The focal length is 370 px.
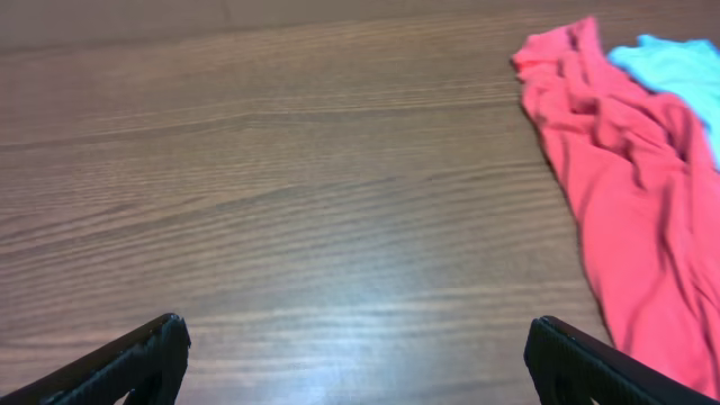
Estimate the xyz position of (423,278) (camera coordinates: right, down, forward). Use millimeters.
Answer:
(58, 67, 317)

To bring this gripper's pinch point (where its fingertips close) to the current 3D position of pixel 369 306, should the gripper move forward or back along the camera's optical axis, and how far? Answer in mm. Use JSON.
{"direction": "forward", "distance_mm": 212}

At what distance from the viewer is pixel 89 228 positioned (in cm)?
34.7

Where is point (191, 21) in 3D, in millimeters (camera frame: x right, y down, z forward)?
(-215, -233, 471)

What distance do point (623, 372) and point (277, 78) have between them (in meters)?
0.44

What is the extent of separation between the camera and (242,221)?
0.35 m

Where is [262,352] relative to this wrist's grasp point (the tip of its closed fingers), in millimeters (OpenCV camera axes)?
(-75, 86, 196)

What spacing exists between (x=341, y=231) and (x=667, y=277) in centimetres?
27.1

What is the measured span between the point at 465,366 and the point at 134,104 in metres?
0.44

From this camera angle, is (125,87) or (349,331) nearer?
(349,331)

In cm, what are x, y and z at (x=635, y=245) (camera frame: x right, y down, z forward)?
(23.3, 3.7, 30.3)

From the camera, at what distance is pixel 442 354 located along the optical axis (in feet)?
0.94

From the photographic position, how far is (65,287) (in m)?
0.32

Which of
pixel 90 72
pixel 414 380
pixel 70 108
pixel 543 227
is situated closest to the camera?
pixel 414 380

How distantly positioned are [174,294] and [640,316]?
15.09 inches

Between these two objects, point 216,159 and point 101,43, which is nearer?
point 216,159

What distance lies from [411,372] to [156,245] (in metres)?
0.25

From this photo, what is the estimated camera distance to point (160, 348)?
82 mm

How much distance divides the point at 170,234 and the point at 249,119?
15.0 centimetres

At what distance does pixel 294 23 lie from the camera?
48.6 centimetres

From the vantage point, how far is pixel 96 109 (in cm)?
42.1

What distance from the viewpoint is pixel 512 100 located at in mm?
414

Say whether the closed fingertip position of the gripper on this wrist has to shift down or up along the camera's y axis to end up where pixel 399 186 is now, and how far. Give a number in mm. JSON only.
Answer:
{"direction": "up", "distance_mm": 50}

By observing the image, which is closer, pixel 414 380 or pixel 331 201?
pixel 414 380

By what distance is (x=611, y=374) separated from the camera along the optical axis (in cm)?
6.5

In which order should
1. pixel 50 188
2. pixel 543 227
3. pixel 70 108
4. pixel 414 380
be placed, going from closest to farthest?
pixel 414 380
pixel 543 227
pixel 50 188
pixel 70 108

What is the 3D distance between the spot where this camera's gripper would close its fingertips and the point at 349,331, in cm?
21.4
